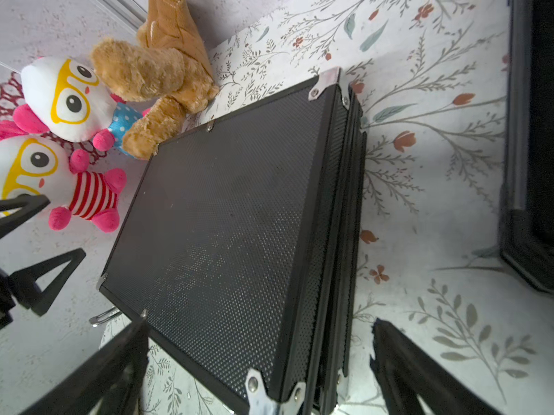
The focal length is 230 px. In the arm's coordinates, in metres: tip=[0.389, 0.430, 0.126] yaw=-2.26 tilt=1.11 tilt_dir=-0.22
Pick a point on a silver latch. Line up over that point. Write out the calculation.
Silver latch: at (331, 76)
Going straight down, the gripper lands at: (316, 334)
Gap right in the picture ≈ 0.034 m
Gap up in the picture ≈ 0.154 m
Picture right, in the arm's axes = (cos(yaw), sin(yaw)) = (cos(-2.26), sin(-2.26)) = (-0.636, -0.772)
Picture up, in the arm's axes = (-sin(yaw), cos(yaw)) = (0.772, -0.636)
Move = gap right × picture right + gap up × picture up = 0.034 × (-0.636, -0.772) + 0.154 × (0.772, -0.636) = (0.097, -0.124) m
Goal = tip + move = (0.389, 0.430) + (0.097, -0.124) = (0.486, 0.306) m
Length of the move = √(0.097² + (-0.124)²) = 0.157 m
Lined up already (within 0.02 m)? 0.157 ≥ 0.02, so no
